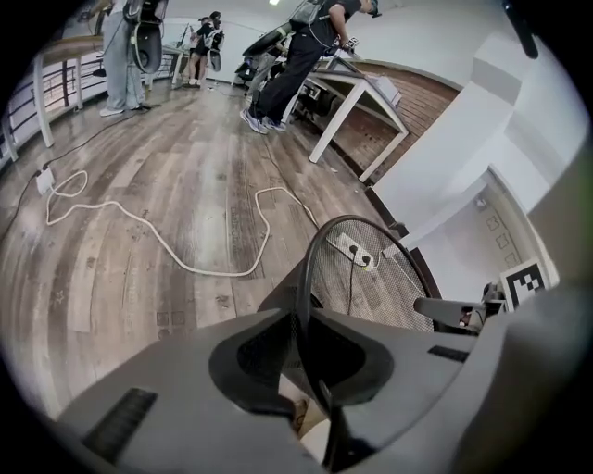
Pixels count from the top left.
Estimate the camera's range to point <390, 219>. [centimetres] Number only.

108.8

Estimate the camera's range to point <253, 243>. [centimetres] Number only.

45.2

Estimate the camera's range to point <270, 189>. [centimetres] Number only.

64.9

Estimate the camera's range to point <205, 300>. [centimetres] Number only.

29.6

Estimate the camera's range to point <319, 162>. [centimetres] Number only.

120.3

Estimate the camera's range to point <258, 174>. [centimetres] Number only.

67.3

